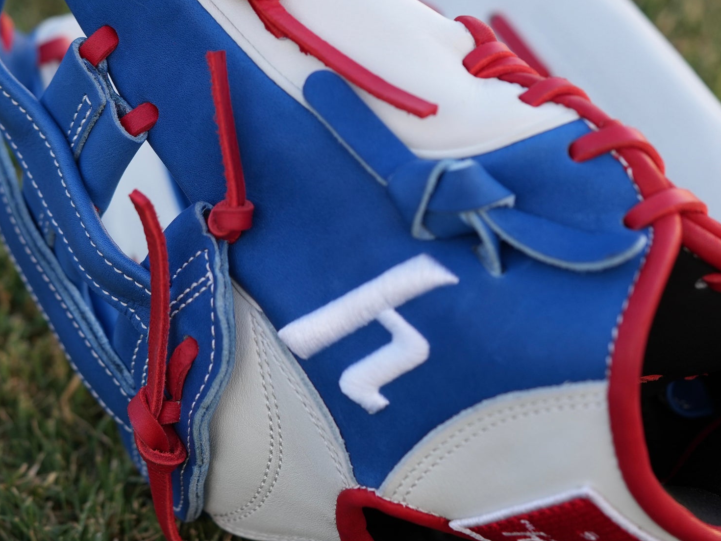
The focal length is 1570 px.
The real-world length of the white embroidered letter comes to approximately 4.5 centimeters.
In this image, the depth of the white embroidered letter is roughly 42.0 centimeters.
